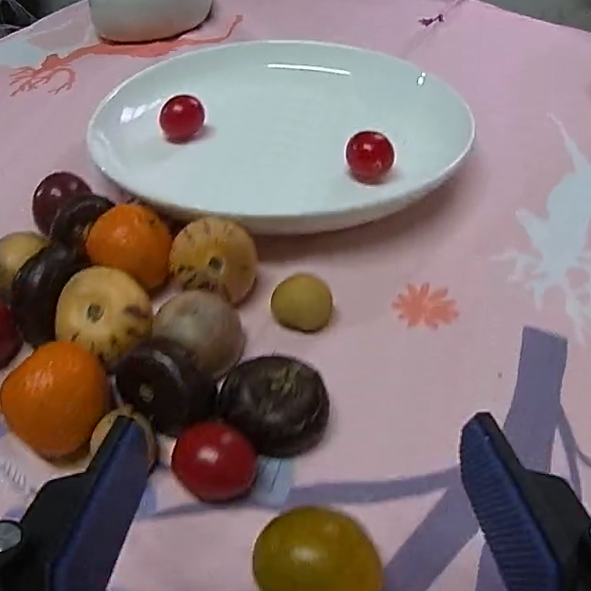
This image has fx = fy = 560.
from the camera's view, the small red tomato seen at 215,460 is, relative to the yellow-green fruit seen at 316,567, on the left.
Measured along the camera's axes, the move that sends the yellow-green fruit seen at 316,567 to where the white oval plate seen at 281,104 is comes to 2.3 cm left, 22.2 cm up and 26.6 cm forward.
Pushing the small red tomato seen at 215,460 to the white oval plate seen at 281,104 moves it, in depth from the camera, farther
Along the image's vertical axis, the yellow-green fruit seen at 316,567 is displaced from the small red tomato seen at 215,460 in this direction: down.
